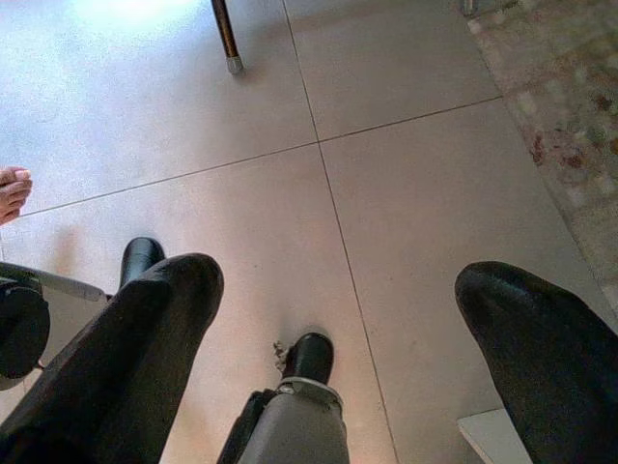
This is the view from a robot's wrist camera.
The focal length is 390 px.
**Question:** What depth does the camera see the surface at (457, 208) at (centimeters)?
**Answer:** 63.6cm

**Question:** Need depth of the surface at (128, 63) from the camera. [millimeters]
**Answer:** 683mm

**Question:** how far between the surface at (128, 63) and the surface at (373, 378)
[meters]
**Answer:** 0.681m

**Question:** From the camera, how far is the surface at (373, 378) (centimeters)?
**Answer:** 62.1cm

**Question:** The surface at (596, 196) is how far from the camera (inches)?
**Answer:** 24.9in

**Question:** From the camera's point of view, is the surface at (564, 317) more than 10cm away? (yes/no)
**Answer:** no

